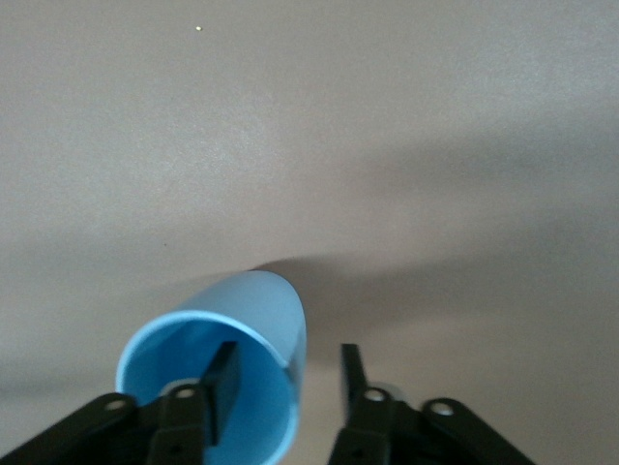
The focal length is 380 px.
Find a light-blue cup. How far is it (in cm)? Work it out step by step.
Location: (252, 309)
Edge pixels: (122, 354), (302, 374)
Size in the image = sqrt((302 - 122)^2 + (374 - 354)^2) = 181 px
Actual size: about 7.6 cm
Distance = focal length * actual size / size in the image = 380 * 7.6 / 181 = 16.0 cm
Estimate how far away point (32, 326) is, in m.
0.273
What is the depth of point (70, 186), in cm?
25.0
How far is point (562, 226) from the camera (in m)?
0.229
